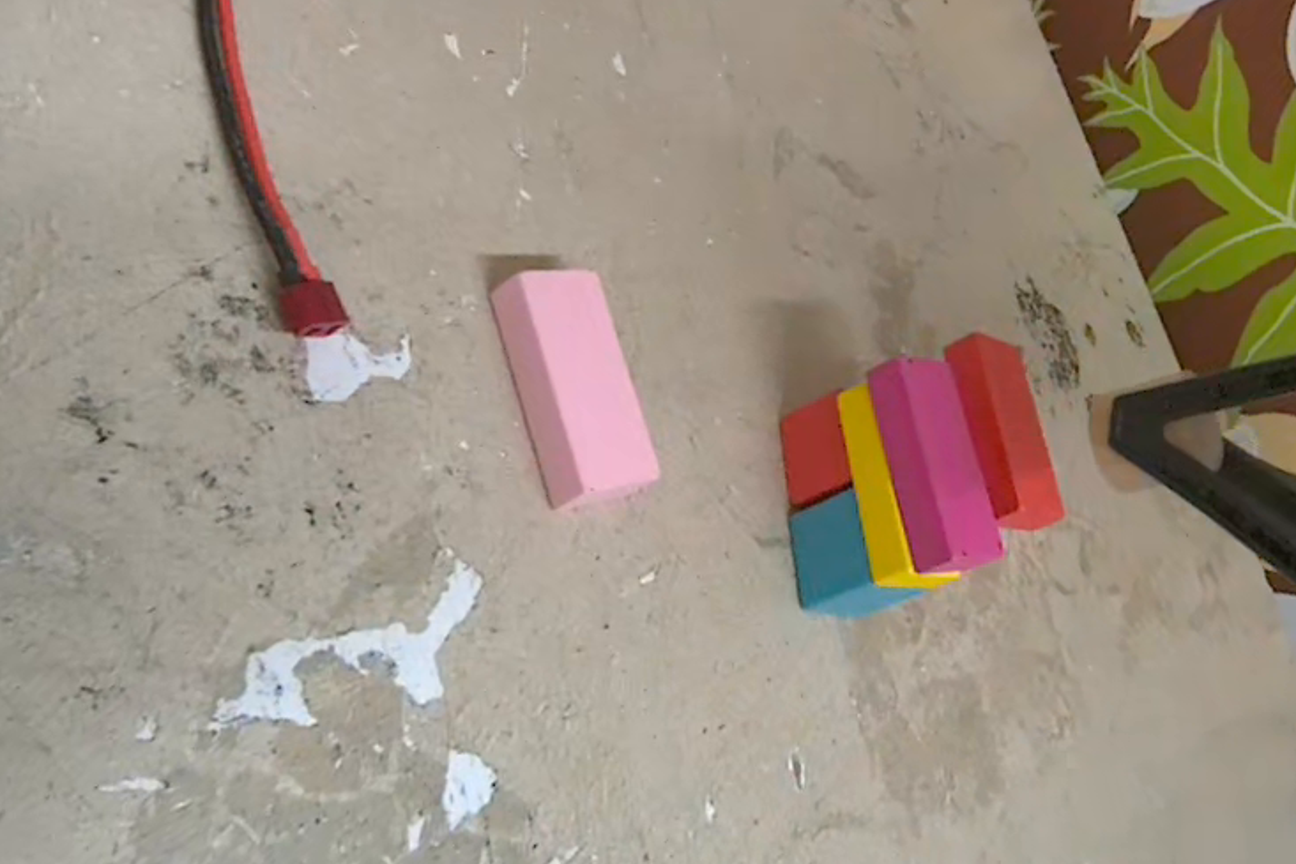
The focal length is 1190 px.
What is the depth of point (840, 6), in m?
0.56
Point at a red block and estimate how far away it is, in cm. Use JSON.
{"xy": [991, 371], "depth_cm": 40.5}
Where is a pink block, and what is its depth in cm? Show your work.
Position in the image: (577, 393)
Edge pixels: (537, 271), (609, 497)
Apparent span = sqrt((609 - 537)^2 + (497 - 271)^2) = 237 px
Physical span: about 6.1 cm
Depth = focal length * physical span / apparent span = 1190 * 6.1 / 237 = 30.6 cm
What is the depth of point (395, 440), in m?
0.29
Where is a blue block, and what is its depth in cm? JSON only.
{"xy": [837, 585], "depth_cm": 37.1}
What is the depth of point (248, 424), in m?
0.27
